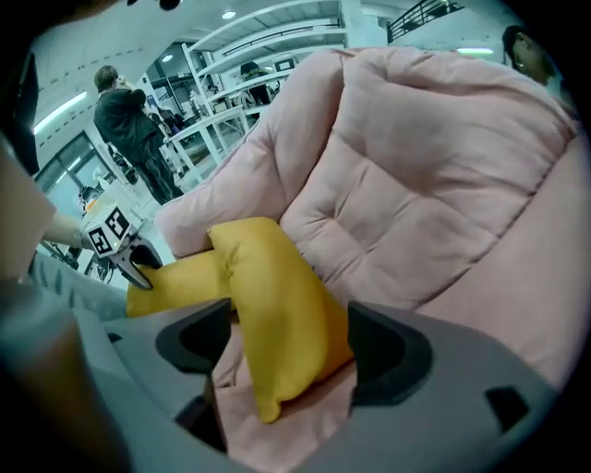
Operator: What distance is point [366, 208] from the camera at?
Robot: 22.5 centimeters
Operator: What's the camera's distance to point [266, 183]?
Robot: 32.7 centimeters
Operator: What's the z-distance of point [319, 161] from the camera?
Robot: 28.9 centimeters
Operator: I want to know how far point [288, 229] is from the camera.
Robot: 35.4 centimeters
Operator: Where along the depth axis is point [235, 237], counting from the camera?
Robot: 24.5 centimeters
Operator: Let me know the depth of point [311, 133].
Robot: 25.9 centimeters
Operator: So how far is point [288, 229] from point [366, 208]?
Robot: 19.1 centimeters
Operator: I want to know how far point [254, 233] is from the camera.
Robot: 24.5 centimeters
